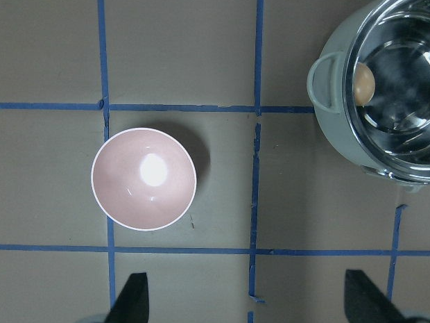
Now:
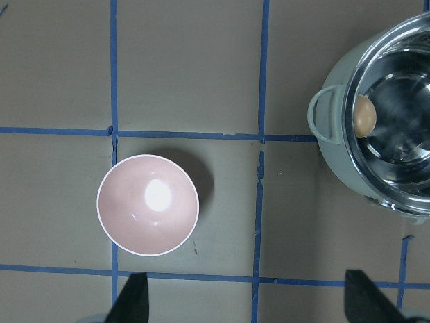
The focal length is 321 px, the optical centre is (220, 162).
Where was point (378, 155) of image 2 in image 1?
[375, 125]
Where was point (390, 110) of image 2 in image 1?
[387, 78]
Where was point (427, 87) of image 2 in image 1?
[424, 55]
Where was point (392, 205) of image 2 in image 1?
[390, 174]
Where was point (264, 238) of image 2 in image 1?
[261, 210]
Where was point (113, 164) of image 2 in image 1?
[106, 139]
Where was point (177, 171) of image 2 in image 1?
[173, 144]
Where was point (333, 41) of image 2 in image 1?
[331, 8]
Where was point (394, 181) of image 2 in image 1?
[391, 150]
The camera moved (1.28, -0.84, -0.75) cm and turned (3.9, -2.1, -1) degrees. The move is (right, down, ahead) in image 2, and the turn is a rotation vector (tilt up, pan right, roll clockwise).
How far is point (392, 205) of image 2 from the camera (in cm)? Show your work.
Same point in image 1: (390, 174)
Lens distortion: small
Corrected for the turn = (390, 174) rotated by (-3.9, 2.1, 1) degrees = (406, 200)
Parallax in x = 406 − 392 = 14 px
Pixels from centre = 406 − 220 = 186 px
Depth = (focal length × move right − pixels from centre × move ahead) / parallax = (321 × 1.28 − 186 × (-0.75)) / 14 = (410.88 − (-139.5)) / 14 = 550.38 / 14 = 39.3 cm
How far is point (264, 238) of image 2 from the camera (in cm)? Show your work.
Same point in image 1: (261, 210)
Lens distortion: small
Corrected for the turn = (261, 210) rotated by (-3.9, 2.1, 1) degrees = (273, 234)
Parallax in x = 273 − 264 = 9 px, too small to triangulate
Depth by eye ≈ 53.1 cm
